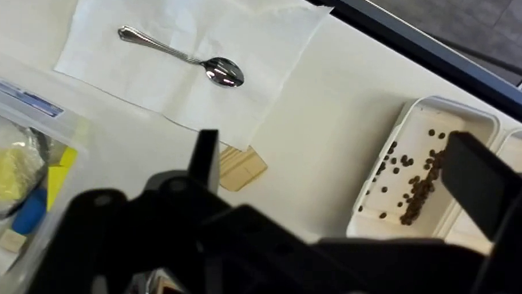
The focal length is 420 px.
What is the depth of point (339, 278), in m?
0.07
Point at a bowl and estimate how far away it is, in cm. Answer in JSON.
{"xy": [474, 121], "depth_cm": 58.6}
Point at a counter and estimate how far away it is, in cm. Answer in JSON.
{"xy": [328, 136], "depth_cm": 59.9}
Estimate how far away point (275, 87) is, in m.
0.57
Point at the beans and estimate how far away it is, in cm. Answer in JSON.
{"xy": [420, 193], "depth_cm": 62.7}
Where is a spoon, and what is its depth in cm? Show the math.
Position in the image: (205, 63)
Edges: (124, 26), (243, 81)
Apparent size = √((243 − 124)² + (81 − 26)²) = 131 px
True size ≈ 16.7 cm
Depth = focal length × true size ÷ apparent size = 420 × 16.7 ÷ 131 = 53.5 cm
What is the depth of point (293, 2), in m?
0.53
